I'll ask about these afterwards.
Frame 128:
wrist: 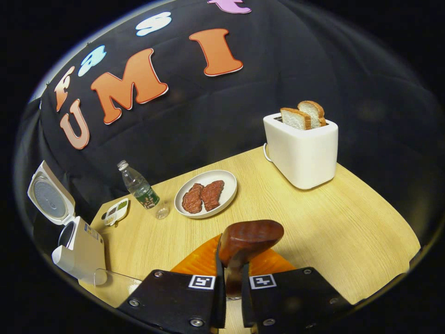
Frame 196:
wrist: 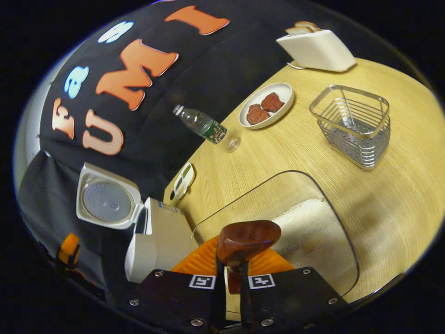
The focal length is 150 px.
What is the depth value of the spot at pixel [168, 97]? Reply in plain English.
Relative to the camera, the spot at pixel [168, 97] sits at a depth of 565mm.
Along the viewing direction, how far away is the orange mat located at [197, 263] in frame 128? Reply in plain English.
The photo places the orange mat located at [197, 263] in frame 128 at a depth of 82mm.
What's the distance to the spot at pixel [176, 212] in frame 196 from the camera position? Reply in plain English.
The camera depth at the spot at pixel [176, 212] in frame 196 is 415mm.
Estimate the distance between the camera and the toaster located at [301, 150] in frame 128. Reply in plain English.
By my estimate, the toaster located at [301, 150] in frame 128 is 246mm from the camera.
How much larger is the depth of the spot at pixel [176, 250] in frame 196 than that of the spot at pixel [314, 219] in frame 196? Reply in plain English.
The spot at pixel [176, 250] in frame 196 is farther from the camera than the spot at pixel [314, 219] in frame 196 by 76mm.
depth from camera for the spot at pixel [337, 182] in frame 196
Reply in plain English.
The spot at pixel [337, 182] in frame 196 lies at roughly 171mm from the camera.
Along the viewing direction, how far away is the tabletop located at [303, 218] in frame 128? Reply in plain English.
The tabletop located at [303, 218] in frame 128 appears at a camera distance of 244mm.
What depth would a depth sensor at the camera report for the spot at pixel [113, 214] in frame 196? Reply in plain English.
The distance from the camera to the spot at pixel [113, 214] in frame 196 is 399mm.
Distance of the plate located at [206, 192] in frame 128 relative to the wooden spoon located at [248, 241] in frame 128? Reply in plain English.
distance from the wooden spoon located at [248, 241] in frame 128 to the plate located at [206, 192] in frame 128 is roughly 358mm
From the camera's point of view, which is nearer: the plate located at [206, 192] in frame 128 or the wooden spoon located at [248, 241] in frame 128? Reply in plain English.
From the camera's viewpoint, the closer of the plate located at [206, 192] in frame 128 and the wooden spoon located at [248, 241] in frame 128 is the wooden spoon.
